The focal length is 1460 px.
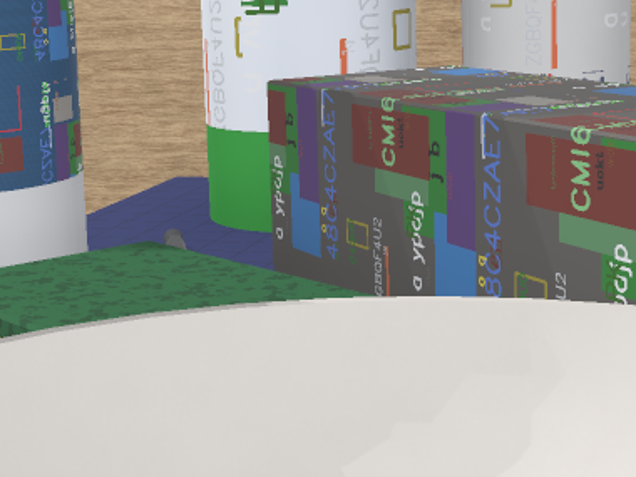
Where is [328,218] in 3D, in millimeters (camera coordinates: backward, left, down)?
(-447, -3, -6)

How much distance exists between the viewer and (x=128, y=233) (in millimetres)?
586

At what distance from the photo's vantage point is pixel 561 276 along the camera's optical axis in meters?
0.346

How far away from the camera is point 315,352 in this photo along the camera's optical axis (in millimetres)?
251

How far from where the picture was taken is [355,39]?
0.565m

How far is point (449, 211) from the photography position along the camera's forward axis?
15.20 inches

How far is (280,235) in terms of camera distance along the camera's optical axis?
1.572ft

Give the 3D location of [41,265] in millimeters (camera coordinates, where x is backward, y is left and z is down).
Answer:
(-377, 72, 7)

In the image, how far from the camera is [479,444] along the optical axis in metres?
0.245

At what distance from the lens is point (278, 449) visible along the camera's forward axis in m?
0.245

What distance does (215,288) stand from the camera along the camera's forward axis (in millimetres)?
347

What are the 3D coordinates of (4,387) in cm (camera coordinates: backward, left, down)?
(-23.0, 5.0, 2.4)
